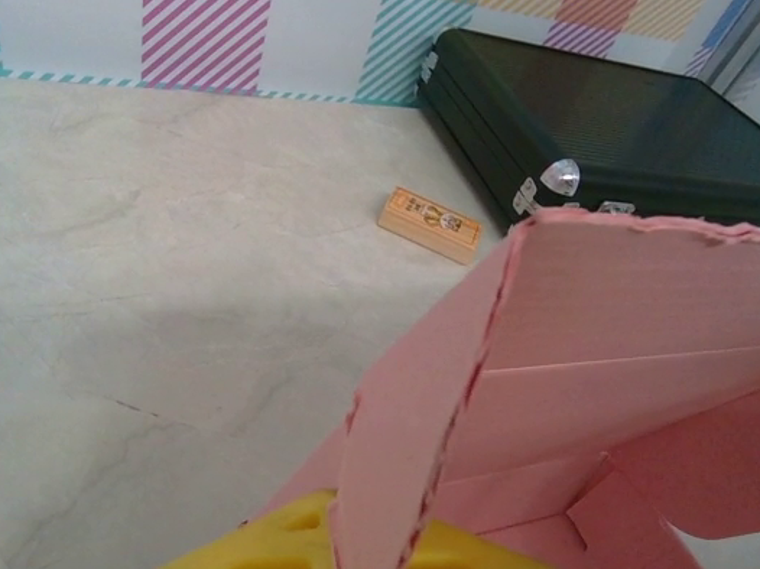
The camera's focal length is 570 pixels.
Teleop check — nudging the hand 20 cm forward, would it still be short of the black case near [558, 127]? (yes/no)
yes
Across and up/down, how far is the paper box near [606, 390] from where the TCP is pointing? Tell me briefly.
Move the gripper 5.6 cm right and 0.4 cm up.
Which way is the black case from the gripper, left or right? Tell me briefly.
Confirmed: right.
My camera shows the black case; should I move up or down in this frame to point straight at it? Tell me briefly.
Up in the wrist-cam view.
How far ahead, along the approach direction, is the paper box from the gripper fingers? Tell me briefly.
Around 3.4 cm forward.
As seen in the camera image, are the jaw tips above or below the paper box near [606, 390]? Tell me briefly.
The jaw tips appear below the paper box near [606, 390] in the camera image.
